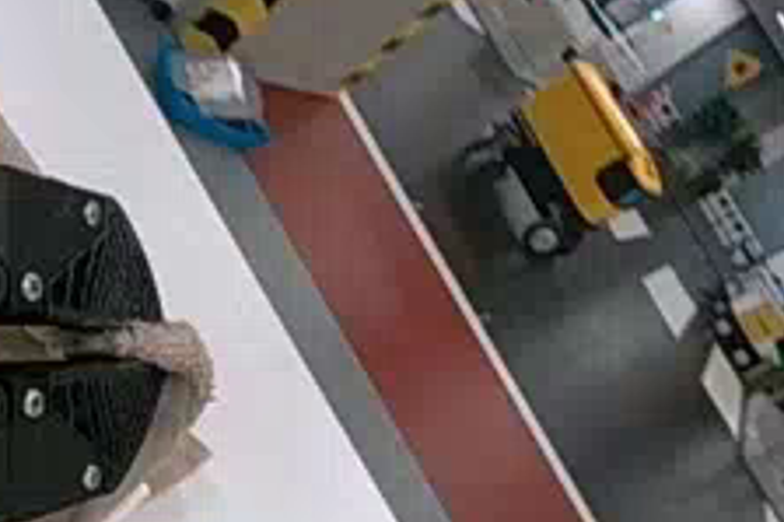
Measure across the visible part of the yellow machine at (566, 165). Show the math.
Physical size: about 71.7 cm
Edges: (524, 105), (604, 220)
Size in pixels = sqrt((604 - 524)^2 + (220 - 105)^2) = 140 px
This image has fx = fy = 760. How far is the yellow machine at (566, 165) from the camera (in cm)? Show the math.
Distance = focal length * physical size / size in pixels = 760 * 71.7 / 140 = 389.2 cm
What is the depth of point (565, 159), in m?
3.761
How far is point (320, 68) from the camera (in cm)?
258.4
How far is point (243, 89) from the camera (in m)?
2.001
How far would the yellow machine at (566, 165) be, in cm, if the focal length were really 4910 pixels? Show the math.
Distance = focal length * physical size / size in pixels = 4910 * 71.7 / 140 = 2514.6 cm
